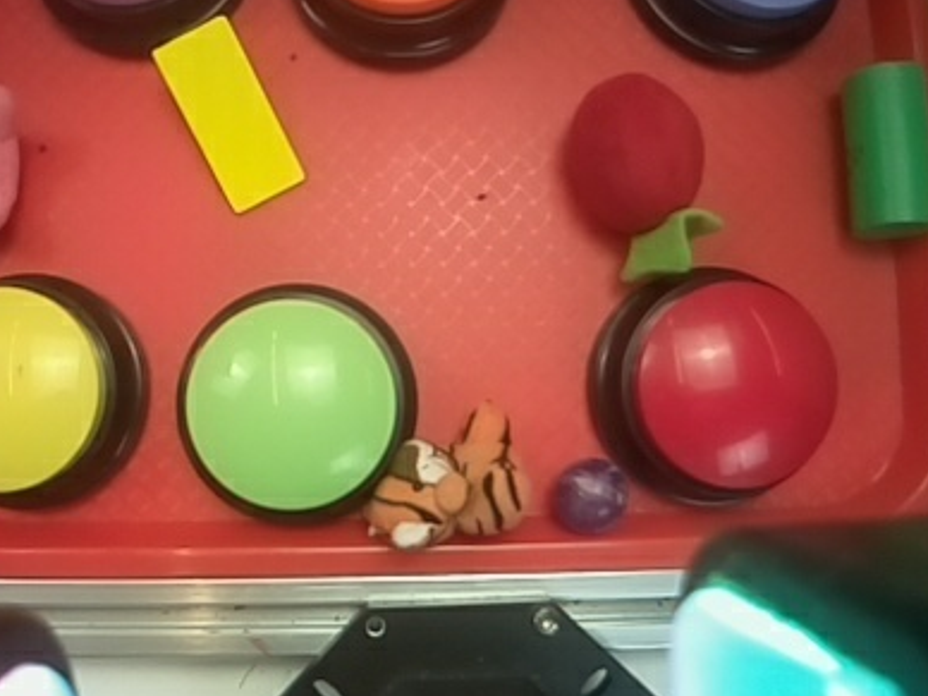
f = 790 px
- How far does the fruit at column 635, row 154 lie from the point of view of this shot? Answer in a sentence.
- The camera is 10.3 in from the fruit at column 635, row 154.
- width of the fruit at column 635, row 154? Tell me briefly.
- Probably around 1.9 in.
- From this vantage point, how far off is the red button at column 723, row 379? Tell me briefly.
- 10.4 in from the camera.
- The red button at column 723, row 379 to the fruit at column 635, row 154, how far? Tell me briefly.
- Roughly 3.2 in in a straight line.
